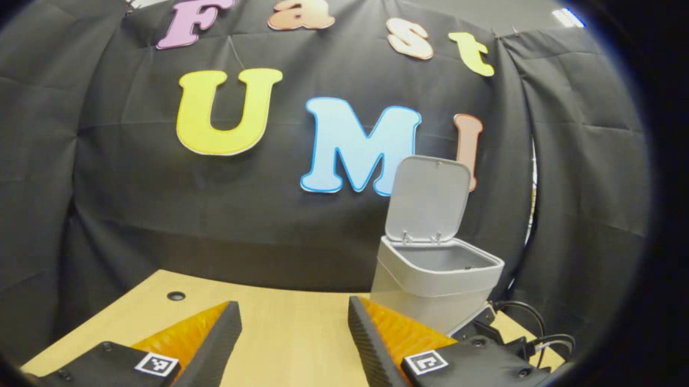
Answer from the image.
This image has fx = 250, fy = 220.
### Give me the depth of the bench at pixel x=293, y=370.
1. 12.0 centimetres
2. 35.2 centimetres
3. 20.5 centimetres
2

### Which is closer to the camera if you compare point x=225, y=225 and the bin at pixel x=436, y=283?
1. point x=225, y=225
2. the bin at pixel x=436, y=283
2

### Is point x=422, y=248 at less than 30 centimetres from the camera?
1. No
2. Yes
1

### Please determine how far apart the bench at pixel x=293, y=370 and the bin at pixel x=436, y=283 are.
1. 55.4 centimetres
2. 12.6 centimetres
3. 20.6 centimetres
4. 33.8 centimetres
4

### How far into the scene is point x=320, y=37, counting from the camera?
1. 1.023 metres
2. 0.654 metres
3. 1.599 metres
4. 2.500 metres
2

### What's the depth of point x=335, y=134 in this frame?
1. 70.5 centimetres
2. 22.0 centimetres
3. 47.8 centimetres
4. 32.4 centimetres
1

